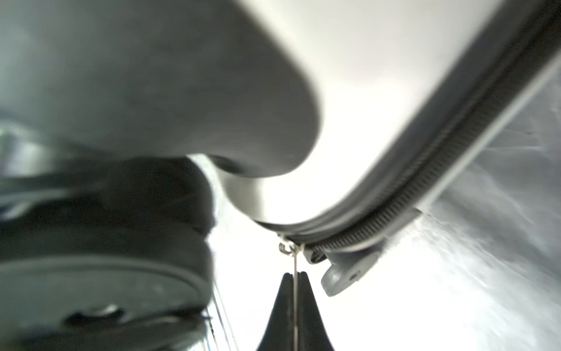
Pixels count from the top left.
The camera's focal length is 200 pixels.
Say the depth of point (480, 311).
13.6 cm

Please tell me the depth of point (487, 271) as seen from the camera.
13.8 cm

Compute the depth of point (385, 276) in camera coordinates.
17.9 cm

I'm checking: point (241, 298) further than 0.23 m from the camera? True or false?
True

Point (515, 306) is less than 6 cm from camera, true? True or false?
False

